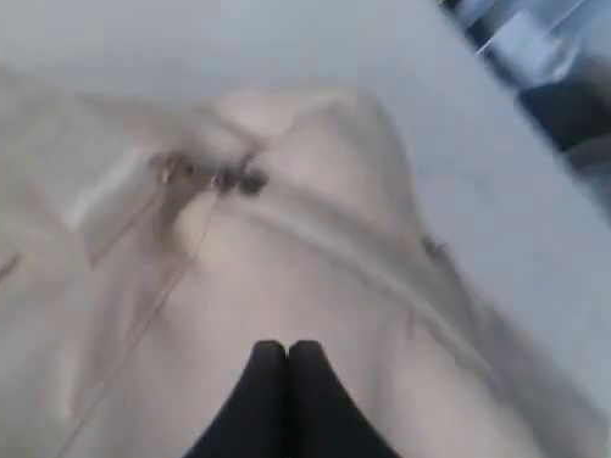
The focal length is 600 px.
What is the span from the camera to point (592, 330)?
561 mm

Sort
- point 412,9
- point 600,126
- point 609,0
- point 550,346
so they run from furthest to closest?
1. point 609,0
2. point 600,126
3. point 412,9
4. point 550,346

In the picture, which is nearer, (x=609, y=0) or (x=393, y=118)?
(x=393, y=118)

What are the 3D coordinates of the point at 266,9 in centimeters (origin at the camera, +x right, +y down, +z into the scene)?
(-3.6, -20.0, 54.5)

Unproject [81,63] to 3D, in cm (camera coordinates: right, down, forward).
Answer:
(-15.7, -11.6, 41.5)

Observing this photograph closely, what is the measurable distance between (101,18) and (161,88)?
0.071 meters

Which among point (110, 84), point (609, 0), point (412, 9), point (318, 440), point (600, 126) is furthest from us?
point (609, 0)

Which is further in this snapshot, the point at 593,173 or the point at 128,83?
the point at 593,173

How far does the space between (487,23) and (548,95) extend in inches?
44.02

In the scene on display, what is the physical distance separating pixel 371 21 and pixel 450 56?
4.06 inches

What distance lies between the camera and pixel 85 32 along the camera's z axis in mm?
431

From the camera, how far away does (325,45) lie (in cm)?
56.1

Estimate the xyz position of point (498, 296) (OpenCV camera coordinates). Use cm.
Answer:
(16.1, 5.7, 51.4)

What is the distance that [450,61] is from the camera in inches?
25.81

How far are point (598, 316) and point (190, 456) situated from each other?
577 mm

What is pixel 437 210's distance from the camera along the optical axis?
52.9 cm

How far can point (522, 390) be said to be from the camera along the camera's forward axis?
1.501ft

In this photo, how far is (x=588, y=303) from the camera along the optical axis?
0.578 metres

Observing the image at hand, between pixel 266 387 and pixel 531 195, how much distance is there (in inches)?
22.51

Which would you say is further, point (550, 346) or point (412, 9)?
point (412, 9)

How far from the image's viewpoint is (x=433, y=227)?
516mm

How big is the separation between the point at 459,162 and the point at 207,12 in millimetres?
268

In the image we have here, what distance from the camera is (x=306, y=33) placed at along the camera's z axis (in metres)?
0.557
